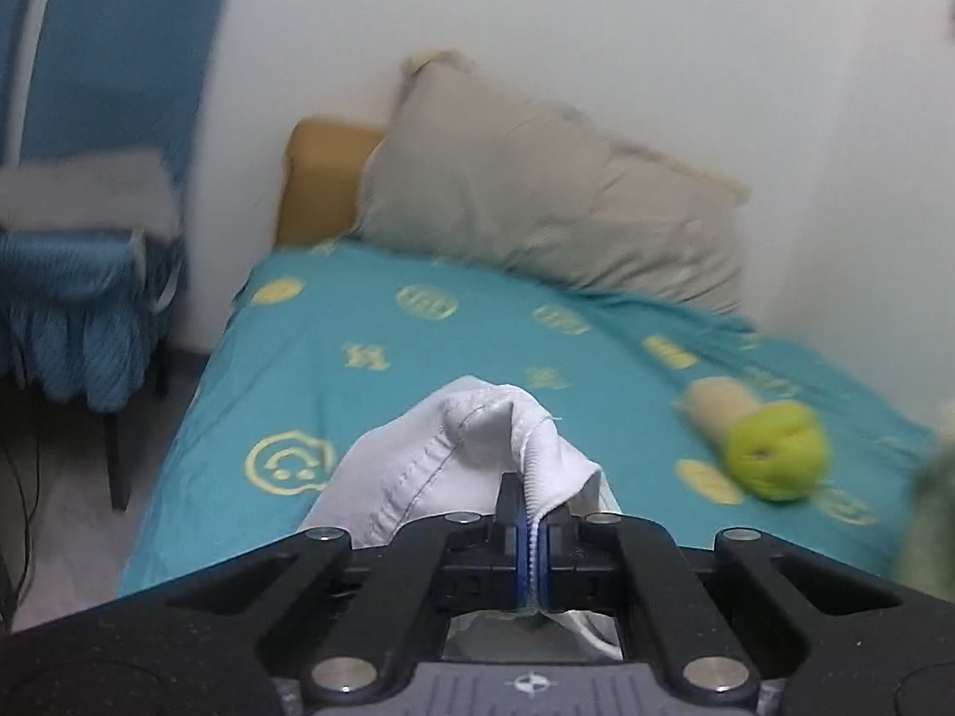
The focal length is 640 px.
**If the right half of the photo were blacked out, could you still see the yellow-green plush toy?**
No

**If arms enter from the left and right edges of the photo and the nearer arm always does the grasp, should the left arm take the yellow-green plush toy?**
No

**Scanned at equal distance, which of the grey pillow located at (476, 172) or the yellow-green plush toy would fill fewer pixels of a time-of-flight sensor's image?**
The yellow-green plush toy

